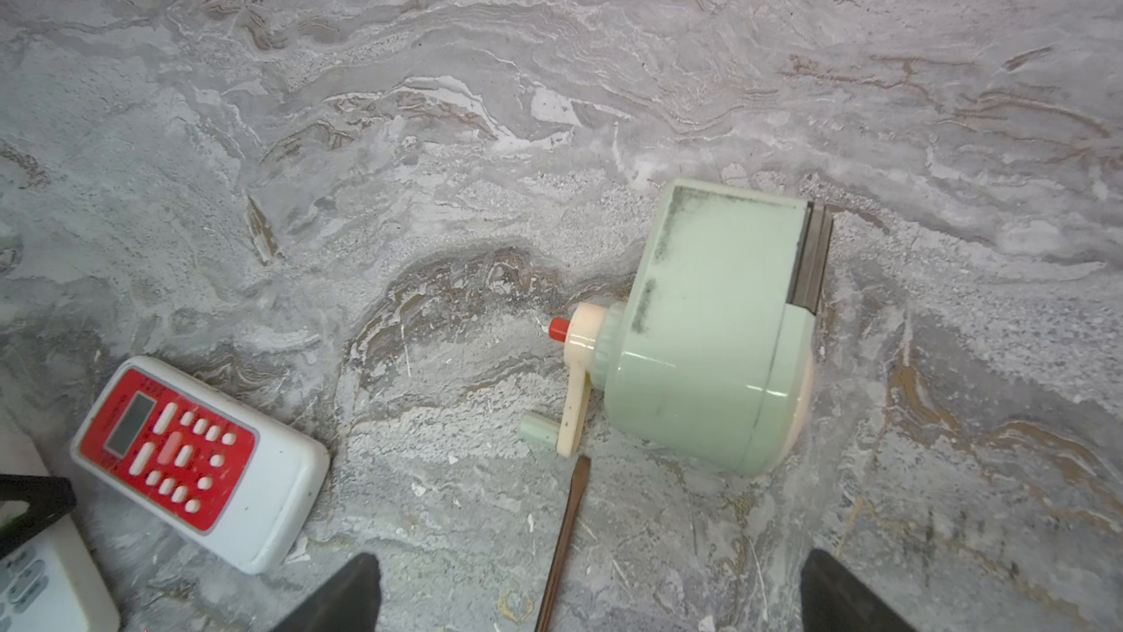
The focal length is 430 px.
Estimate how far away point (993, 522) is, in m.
0.157
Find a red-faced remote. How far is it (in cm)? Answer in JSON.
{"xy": [194, 458], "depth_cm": 20.1}
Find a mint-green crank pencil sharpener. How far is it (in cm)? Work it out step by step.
Position in the image: (710, 352)
Edge pixels: (678, 453), (710, 184)
Size in the image = sqrt((710 - 678)**2 + (453 - 184)**2) = 271 px
Physical size ~ 8.9 cm
Depth = focal length * physical size / size in the image = 430 * 8.9 / 271 = 14.1 cm
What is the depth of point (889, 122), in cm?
21.1
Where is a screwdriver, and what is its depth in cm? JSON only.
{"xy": [552, 587], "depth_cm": 16.8}
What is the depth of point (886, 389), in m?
0.176
